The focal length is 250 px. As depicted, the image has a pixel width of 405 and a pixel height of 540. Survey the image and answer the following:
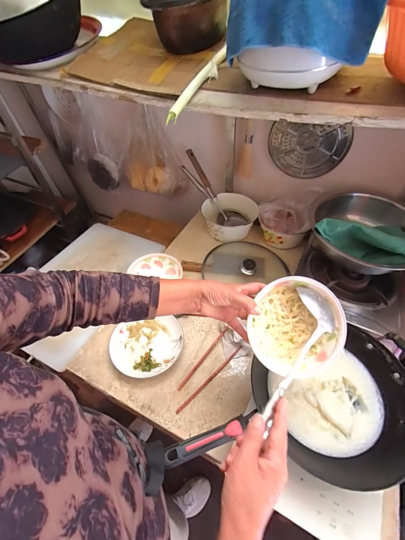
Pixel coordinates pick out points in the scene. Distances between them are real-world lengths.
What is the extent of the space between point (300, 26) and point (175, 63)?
15.41 inches

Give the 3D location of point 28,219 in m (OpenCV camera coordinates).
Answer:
(-0.848, -0.246, 1.239)

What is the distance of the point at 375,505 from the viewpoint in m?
0.452

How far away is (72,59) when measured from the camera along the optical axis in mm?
749

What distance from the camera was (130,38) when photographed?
0.790 meters

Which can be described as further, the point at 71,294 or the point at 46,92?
the point at 46,92

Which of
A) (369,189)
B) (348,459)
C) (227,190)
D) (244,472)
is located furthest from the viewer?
(227,190)

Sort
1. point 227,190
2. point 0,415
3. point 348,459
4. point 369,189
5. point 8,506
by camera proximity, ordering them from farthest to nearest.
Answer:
point 227,190 → point 369,189 → point 348,459 → point 0,415 → point 8,506

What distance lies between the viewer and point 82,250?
99.1 centimetres

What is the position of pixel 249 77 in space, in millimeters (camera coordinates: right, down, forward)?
(104, -427, 563)

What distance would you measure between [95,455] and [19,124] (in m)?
1.492

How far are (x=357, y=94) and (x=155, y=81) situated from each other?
18.88 inches

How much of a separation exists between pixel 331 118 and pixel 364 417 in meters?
0.622

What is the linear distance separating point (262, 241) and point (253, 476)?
790 mm

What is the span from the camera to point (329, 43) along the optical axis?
43.3 centimetres

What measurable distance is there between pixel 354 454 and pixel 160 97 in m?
0.904

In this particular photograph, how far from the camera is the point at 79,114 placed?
1075 millimetres

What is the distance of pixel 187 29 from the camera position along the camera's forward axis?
25.20 inches

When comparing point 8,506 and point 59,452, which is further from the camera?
point 59,452

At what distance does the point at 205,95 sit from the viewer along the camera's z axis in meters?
0.623

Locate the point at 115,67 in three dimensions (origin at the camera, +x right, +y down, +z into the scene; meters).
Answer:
(-0.251, -0.586, 0.738)

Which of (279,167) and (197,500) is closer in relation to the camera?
(279,167)

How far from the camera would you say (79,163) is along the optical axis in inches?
47.99
